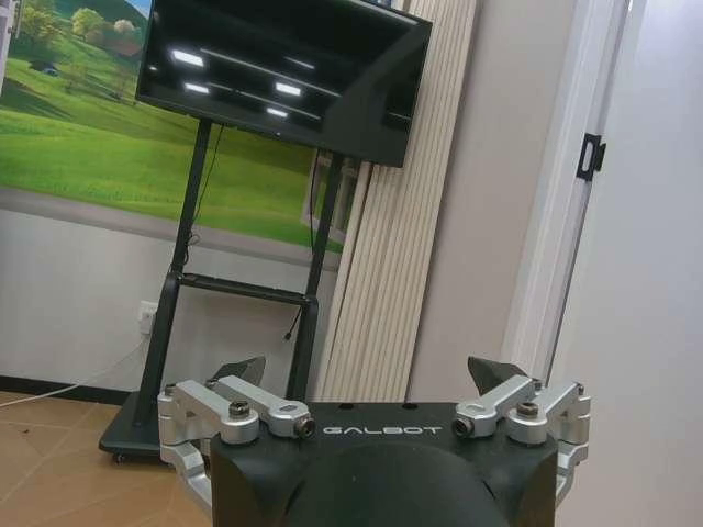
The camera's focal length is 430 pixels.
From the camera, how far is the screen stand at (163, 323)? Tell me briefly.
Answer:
Approximately 1.46 metres.
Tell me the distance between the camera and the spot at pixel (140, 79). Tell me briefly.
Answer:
I'd say 1.40 metres.
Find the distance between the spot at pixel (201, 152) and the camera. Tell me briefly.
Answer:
I'd estimate 1.58 metres.
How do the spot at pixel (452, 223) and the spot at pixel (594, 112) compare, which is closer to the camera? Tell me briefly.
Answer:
The spot at pixel (594, 112) is nearer.
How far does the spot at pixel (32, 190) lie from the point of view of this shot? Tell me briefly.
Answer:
Its depth is about 1.61 metres.
